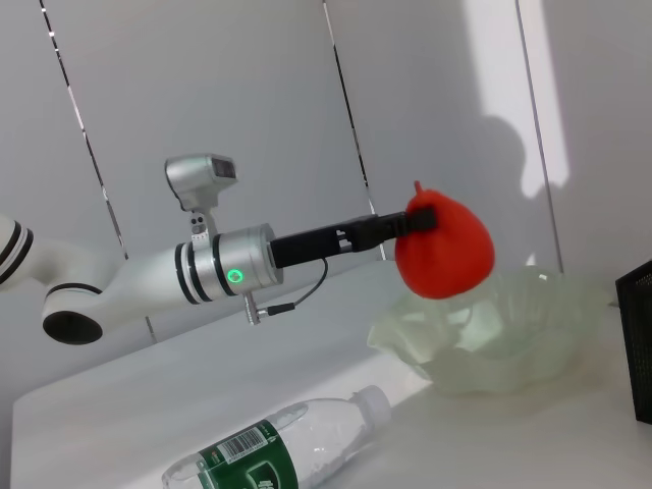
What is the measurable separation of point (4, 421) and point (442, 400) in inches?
25.08

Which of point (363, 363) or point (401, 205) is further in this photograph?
point (401, 205)

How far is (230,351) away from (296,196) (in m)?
0.305

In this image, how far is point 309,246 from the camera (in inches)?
20.36

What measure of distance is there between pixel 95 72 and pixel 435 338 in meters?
0.591

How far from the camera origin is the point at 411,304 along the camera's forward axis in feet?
2.178

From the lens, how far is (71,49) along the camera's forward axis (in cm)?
84.7

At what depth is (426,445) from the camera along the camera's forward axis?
19.25 inches

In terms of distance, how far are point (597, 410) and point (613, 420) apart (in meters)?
0.018

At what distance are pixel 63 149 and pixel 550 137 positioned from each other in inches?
24.96

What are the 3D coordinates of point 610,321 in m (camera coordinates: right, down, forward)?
(0.278, 0.076, 0.623)

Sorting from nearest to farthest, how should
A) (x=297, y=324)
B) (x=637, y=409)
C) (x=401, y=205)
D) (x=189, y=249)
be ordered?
(x=637, y=409), (x=189, y=249), (x=297, y=324), (x=401, y=205)

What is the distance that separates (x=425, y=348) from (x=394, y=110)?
407 mm

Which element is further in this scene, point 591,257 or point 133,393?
point 133,393

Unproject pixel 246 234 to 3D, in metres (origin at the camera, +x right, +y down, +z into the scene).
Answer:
(-0.074, -0.010, 0.527)

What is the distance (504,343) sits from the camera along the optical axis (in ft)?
2.055

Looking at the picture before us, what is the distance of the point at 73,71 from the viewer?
2.791 ft

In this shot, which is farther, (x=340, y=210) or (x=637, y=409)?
(x=340, y=210)

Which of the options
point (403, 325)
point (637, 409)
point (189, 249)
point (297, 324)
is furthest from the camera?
point (297, 324)

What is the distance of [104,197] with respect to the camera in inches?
34.90

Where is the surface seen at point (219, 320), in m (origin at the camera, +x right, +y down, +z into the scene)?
(-0.175, 0.115, 0.951)

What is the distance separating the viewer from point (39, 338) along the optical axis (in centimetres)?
87.4

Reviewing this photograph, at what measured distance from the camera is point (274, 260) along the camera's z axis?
1.724 feet
